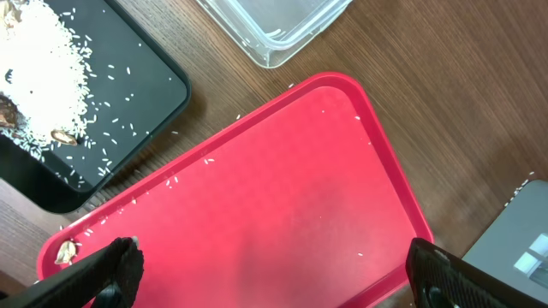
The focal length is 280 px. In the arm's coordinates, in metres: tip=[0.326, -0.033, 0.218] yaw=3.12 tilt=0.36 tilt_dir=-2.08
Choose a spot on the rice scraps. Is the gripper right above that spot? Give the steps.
Rice scraps: at (43, 77)
Where the gripper would land: (239, 156)
Gap right in the image ≈ -0.195 m
Gap up in the image ≈ 0.082 m
Image right, in the arm's axes = (cos(yaw), sin(yaw)) = (cos(3.12), sin(3.12)) = (-1.000, 0.022)
Image up, in the arm's axes = (-sin(yaw), cos(yaw)) = (-0.022, -1.000)
Move = gap right × image right + gap up × image up = -0.195 × (-1.000, 0.022) + 0.082 × (-0.022, -1.000) = (0.193, -0.086) m
Goal = tip + move = (0.326, -0.033) + (0.193, -0.086) = (0.519, -0.119) m
Length of the move = √(0.193² + (-0.086)²) = 0.211 m
Lined up (within 0.02 m)? 0.211 ≥ 0.02, so no
